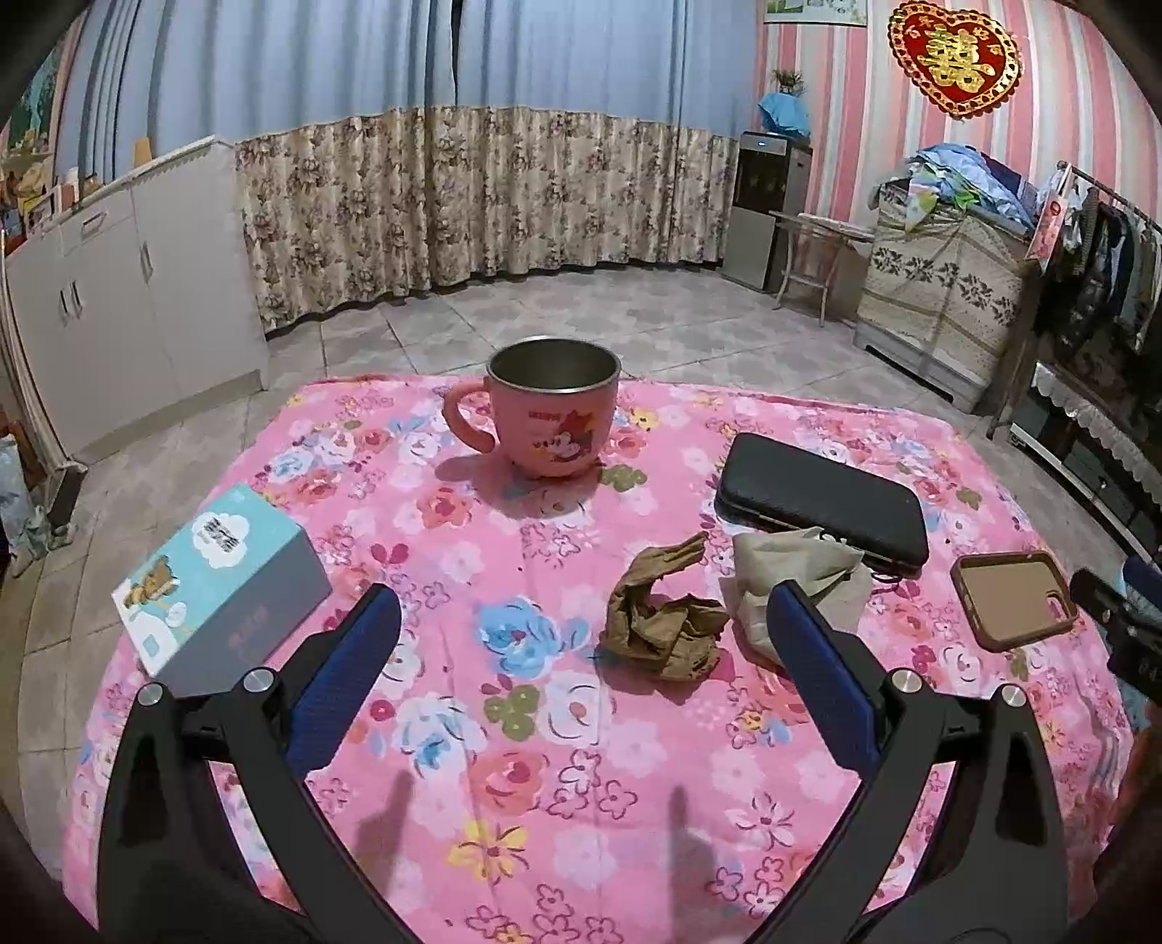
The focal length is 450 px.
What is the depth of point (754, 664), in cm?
18.5
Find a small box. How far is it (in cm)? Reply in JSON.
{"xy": [232, 584], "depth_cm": 14.6}
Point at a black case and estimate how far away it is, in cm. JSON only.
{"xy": [781, 486], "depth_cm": 26.7}
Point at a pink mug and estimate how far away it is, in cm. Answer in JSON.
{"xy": [558, 372], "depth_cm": 29.0}
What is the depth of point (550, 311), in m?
1.884
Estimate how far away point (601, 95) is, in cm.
180.3
